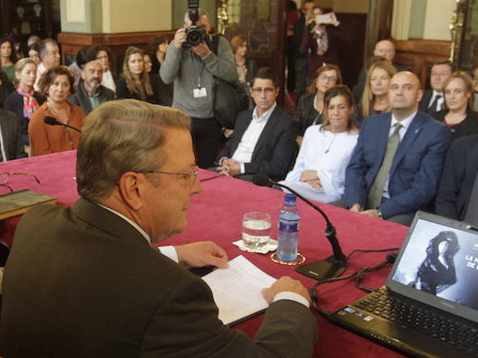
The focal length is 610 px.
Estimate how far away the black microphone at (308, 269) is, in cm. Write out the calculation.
Edge pixels: (264, 175), (319, 281)
Real size parallel to the image plane: about 33.9 cm
Size in pixels = sqrt((319 - 264)^2 + (281 - 175)^2) = 119 px
Depth = focal length * real size / size in pixels = 610 * 33.9 / 119 = 173.8 cm
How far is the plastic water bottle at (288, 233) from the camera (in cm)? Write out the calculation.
Edge pixels: (293, 193), (285, 264)
Real size parallel to the image plane: about 21.2 cm
Size in pixels = sqrt((293 - 285)^2 + (264 - 193)^2) = 71 px
Depth = focal length * real size / size in pixels = 610 * 21.2 / 71 = 182.1 cm
